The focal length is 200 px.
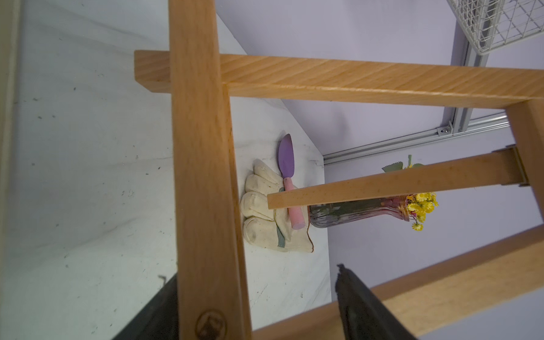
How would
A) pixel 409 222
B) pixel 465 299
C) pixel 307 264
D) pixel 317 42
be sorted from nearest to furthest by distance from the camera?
pixel 465 299 → pixel 317 42 → pixel 307 264 → pixel 409 222

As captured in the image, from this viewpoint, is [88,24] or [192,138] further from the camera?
[88,24]

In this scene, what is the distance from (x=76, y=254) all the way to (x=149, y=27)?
9.20 inches

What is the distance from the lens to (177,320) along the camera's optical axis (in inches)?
2.82

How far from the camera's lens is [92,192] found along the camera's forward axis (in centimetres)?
16.6

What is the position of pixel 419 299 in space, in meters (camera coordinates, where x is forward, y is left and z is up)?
(0.089, -0.063, -0.051)

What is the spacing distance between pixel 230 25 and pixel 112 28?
232 millimetres

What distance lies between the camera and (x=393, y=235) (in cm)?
59.3

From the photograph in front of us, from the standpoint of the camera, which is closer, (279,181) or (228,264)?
(228,264)

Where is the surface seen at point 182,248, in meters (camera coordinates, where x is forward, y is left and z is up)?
(0.068, 0.030, -0.024)

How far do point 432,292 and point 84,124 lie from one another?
0.25 metres

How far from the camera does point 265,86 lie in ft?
0.33

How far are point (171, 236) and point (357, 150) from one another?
66.4 centimetres

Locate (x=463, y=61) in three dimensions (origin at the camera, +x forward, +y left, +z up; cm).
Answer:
(41.3, -38.6, 20.6)

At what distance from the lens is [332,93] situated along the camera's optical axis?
0.10 meters

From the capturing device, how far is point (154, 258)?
19.9 centimetres

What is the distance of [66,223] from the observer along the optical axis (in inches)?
5.89

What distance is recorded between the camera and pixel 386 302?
8.6cm

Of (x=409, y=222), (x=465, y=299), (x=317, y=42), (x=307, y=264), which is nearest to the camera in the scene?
(x=465, y=299)

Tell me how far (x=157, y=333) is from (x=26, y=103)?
0.18m

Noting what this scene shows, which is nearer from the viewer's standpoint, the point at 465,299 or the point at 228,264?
the point at 228,264

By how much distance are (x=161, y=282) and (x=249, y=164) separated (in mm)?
207

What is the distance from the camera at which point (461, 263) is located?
9.7 cm
